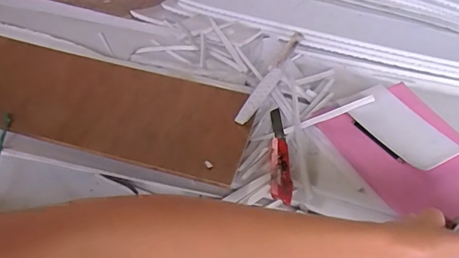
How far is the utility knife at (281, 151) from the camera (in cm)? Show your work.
Edge pixels: (278, 108), (279, 199)
Real size across the view ≈ 14.7 cm
Size in pixels = √((279 - 278)² + (199 - 108)²) = 91 px
Focal length ≈ 420 px
Distance from the camera = focal length · real size / size in pixels = 420 · 14.7 / 91 = 67.8 cm
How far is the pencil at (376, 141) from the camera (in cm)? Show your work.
Edge pixels: (353, 122), (403, 163)
Real size across the view ≈ 10.9 cm
Size in pixels = √((403 - 353)² + (163 - 122)²) = 65 px
Distance from the camera = focal length · real size / size in pixels = 420 · 10.9 / 65 = 70.4 cm
